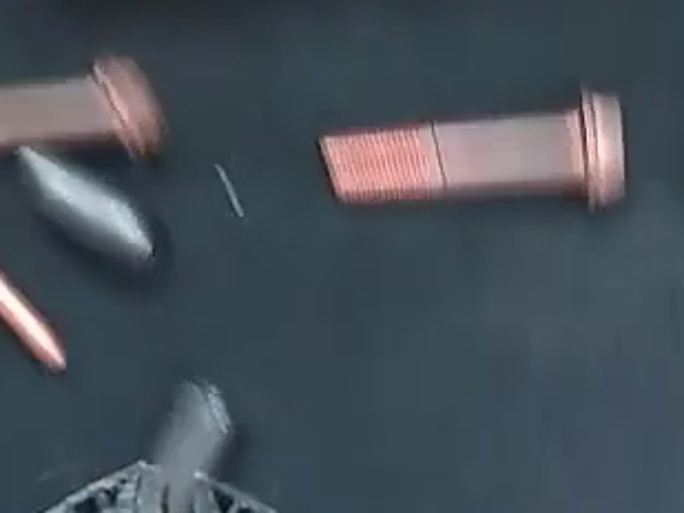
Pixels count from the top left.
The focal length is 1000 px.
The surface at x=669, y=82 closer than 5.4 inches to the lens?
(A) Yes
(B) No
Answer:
(B) No
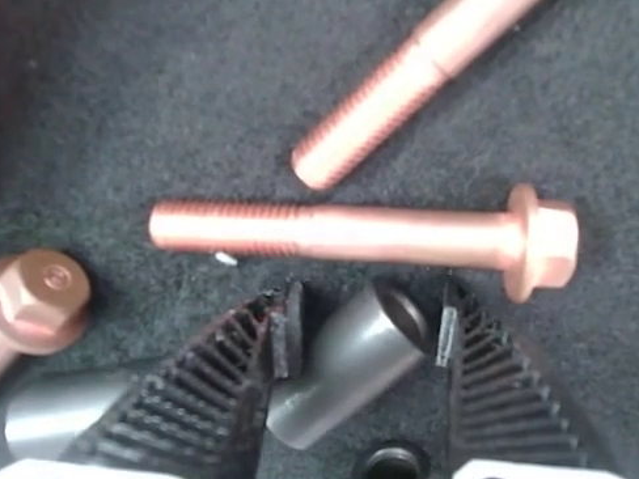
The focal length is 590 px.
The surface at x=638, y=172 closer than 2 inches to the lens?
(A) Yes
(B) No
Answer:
(B) No
